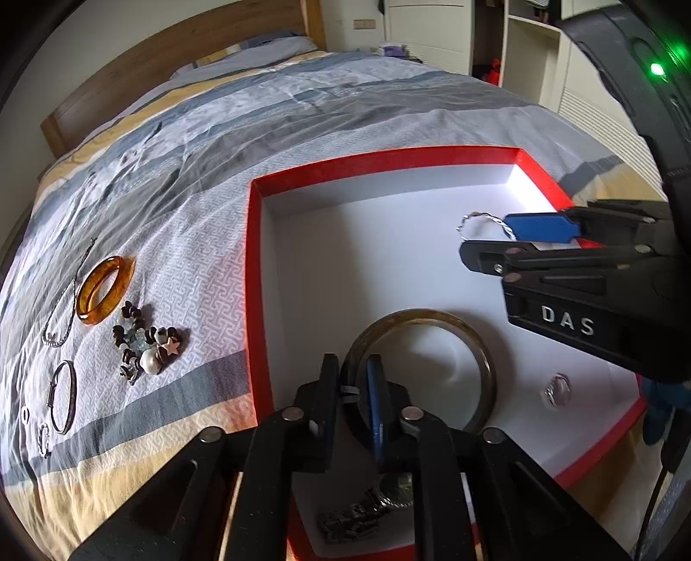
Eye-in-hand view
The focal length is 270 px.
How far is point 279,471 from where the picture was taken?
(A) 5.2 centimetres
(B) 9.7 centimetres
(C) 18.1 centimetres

(A)

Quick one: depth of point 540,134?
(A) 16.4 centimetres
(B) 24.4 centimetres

(B)

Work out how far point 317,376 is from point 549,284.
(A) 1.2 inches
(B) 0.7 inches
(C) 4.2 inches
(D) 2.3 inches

(C)

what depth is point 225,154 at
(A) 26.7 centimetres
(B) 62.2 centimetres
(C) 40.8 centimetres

(A)

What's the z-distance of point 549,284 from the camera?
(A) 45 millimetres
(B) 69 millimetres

(B)

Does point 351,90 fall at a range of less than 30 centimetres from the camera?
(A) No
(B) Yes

(A)

